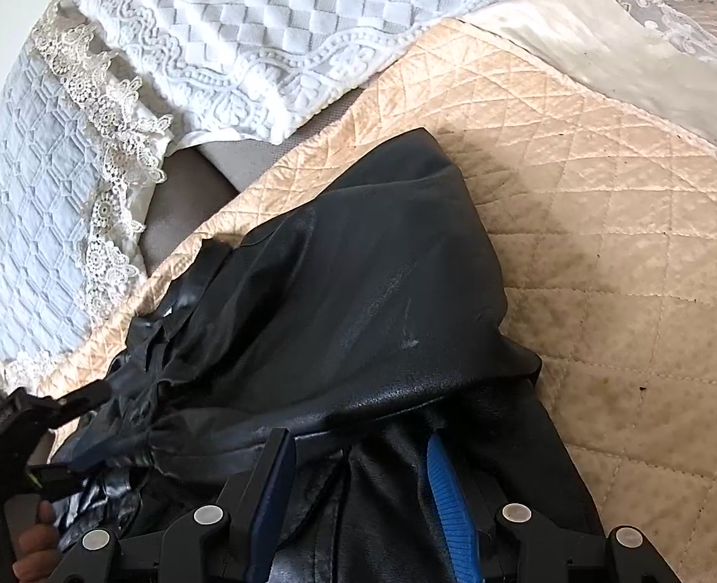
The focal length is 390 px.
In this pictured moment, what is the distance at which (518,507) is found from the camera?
0.235 ft

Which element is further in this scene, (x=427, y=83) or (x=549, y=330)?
(x=427, y=83)

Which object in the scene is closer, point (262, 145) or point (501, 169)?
point (501, 169)

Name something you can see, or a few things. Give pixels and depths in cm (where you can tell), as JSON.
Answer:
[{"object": "quilted peach cover", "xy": [678, 310], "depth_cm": 9.7}, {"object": "raised floral medallion", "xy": [336, 0]}]

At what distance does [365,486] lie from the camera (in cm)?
12.1

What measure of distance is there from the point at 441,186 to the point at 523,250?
0.06 metres

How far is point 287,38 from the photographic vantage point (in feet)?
1.16

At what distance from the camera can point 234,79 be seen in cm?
37.8

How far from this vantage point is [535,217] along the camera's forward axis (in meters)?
0.17

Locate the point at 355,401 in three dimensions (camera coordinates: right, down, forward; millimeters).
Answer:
(-1, 33, 116)

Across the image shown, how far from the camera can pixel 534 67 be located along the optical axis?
243 millimetres

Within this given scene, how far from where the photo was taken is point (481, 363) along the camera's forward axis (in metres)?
0.10

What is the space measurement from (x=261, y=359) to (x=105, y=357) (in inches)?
16.53

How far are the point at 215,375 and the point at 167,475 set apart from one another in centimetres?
8.1

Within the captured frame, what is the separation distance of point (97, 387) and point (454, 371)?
0.794 ft

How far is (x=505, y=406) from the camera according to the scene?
0.11m

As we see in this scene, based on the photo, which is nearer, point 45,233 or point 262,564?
point 262,564

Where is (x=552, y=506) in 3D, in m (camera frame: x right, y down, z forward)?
(0.051, 0.054, 0.080)
